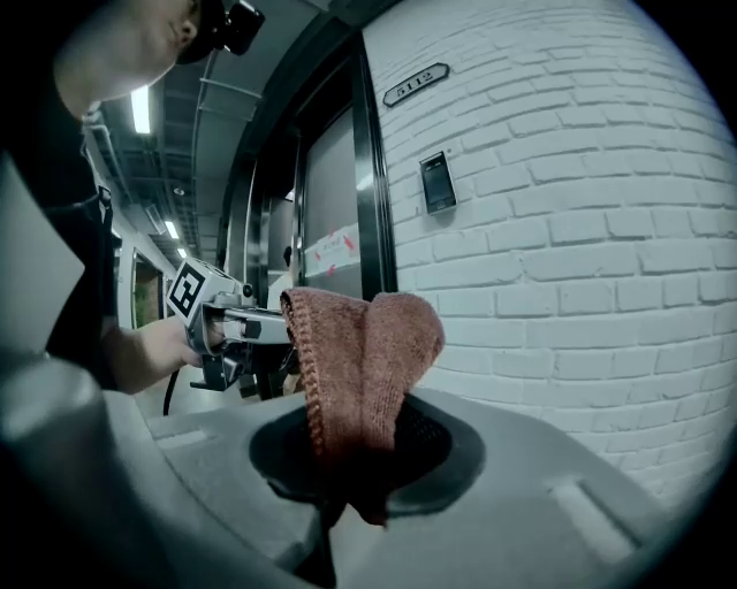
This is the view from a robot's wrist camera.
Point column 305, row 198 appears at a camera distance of 126.2 cm.
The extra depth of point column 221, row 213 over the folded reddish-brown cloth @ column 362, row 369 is 297.0 cm.
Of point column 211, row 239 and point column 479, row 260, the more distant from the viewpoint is point column 211, row 239.
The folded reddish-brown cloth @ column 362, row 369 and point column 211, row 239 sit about 649.2 cm from each other.
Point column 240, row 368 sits 17.7 cm from the camera.
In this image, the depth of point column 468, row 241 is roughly 34.3 cm.
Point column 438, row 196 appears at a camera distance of 35.4 cm.
